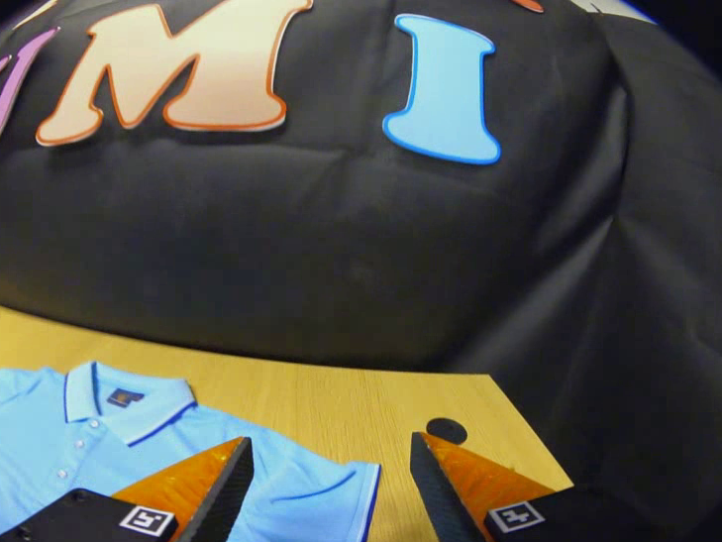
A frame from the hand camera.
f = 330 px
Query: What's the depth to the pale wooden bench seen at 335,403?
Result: About 35.5 centimeters.
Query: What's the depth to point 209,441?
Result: About 24.5 centimeters.
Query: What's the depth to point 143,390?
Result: About 28.8 centimeters.
